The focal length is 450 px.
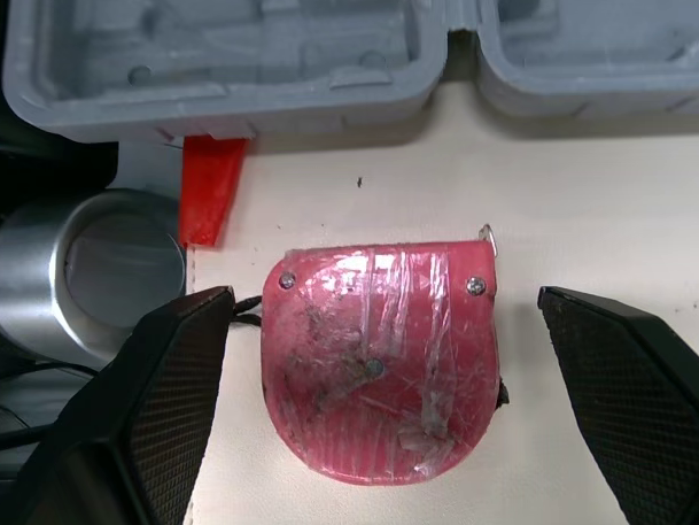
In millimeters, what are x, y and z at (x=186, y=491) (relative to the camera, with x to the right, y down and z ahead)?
(-26, 37, 71)

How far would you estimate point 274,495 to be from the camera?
0.11 m

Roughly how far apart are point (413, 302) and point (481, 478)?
0.04 metres

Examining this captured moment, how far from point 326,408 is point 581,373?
0.05 metres

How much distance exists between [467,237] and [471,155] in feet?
0.07

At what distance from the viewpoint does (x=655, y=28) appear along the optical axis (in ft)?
0.37

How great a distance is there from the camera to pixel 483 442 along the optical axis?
10.5 cm

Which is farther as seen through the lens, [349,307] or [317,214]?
[317,214]

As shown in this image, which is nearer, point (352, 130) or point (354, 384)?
point (354, 384)

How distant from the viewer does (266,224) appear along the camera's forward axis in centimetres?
12.1

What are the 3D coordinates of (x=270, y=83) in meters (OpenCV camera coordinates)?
(-0.021, -0.048, 0.119)

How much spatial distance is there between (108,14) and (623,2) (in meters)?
0.14

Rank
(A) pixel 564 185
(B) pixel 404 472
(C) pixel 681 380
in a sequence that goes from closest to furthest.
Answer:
(C) pixel 681 380 < (B) pixel 404 472 < (A) pixel 564 185

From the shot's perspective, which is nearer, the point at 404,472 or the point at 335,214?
the point at 404,472

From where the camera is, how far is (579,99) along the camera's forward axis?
0.10 meters

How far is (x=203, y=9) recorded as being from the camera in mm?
121

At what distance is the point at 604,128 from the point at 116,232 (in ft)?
0.72

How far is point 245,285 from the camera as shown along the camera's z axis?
0.12 m

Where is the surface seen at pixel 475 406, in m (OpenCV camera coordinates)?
(0.026, 0.030, 0.093)

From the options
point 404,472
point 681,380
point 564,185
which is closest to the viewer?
point 681,380

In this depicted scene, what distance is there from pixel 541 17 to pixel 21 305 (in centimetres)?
24.2

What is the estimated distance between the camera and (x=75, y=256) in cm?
21.7

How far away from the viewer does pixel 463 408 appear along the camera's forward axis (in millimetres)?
93
